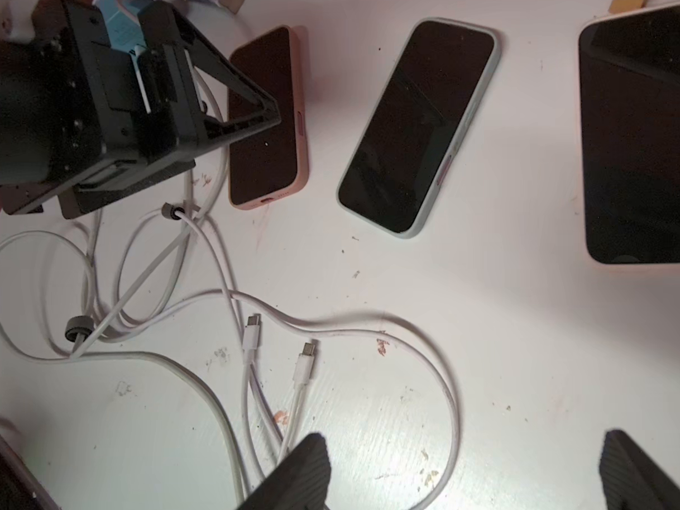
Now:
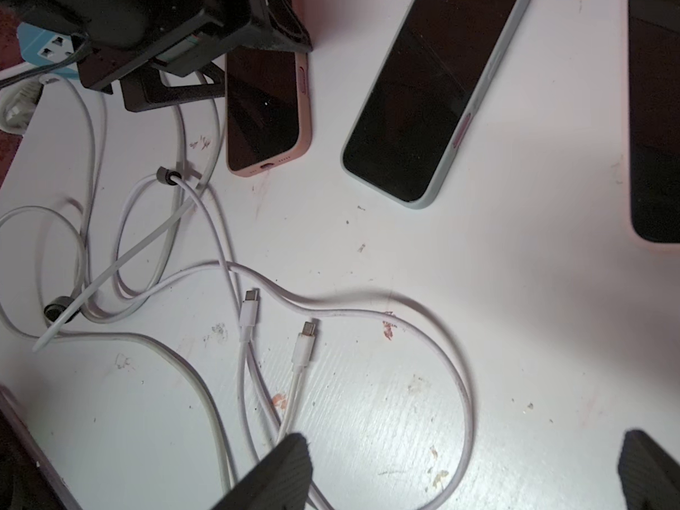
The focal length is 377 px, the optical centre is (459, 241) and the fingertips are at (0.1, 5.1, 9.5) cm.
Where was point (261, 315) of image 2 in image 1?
[262, 338]
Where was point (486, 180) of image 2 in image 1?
[466, 212]
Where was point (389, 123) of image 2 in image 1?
[380, 163]
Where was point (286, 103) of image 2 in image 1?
[285, 144]
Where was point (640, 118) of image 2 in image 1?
[591, 160]
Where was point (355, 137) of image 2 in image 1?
[349, 175]
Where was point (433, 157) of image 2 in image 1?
[419, 193]
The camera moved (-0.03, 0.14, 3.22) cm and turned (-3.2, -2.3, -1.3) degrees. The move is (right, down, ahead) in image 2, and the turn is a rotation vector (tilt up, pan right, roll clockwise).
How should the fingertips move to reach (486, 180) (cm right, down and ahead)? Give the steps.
Match in image 1: (466, 212)
Lens distortion: small, but non-square pixels can throw off triangulation
Estimated depth ≈ 22.1 cm
Right of the camera ≈ 1.6 cm
Down from the camera ≈ -3.3 cm
From the fingertips = (right, down, depth) - fingertips = (1.6, -3.3, 22.1) - (0.1, 5.1, 9.5) = (1.5, -8.4, 12.6) cm
Would the fingertips close on that exact spot? no
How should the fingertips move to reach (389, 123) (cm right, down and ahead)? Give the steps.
Match in image 1: (380, 163)
Lens distortion: small, but non-square pixels can throw off triangulation
Estimated depth ≈ 24.3 cm
Right of the camera ≈ -4.5 cm
Down from the camera ≈ -7.1 cm
From the fingertips = (right, down, depth) - fingertips = (-4.5, -7.1, 24.3) - (0.1, 5.1, 9.5) = (-4.6, -12.2, 14.8) cm
Would the fingertips close on that exact spot? no
